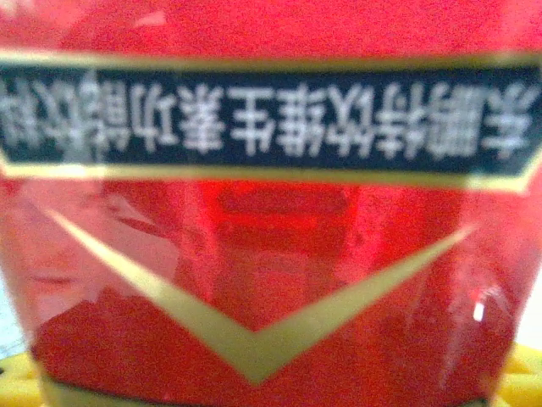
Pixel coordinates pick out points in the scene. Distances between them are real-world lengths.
> Between the spot at pixel (441, 395) and the spot at pixel (155, 328), how far is it?
5.5 centimetres
> I'm wondering how far the spot at pixel (407, 385) is from the spot at pixel (155, 371).
5.0 centimetres
> quick q: the spot at pixel (441, 395) under 3 centimetres from the cam? True or false?
false
> Please report the distance between the lens and the spot at pixel (155, 328).
6.5 centimetres
> the depth at the spot at pixel (155, 371)?
6.4 centimetres
> From the camera, how far is the spot at pixel (407, 385)?
6.6 centimetres
